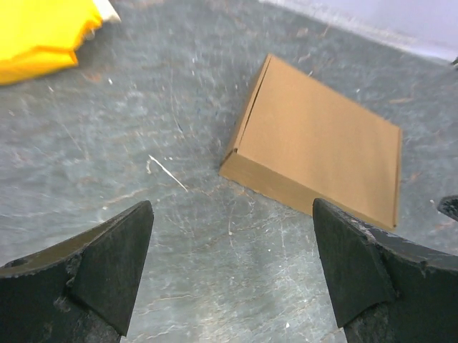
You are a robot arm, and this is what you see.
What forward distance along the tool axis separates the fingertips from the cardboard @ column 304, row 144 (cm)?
Estimated 19.2 cm.

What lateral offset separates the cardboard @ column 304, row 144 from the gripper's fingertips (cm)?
Roughly 10.2 cm right for the cardboard @ column 304, row 144.

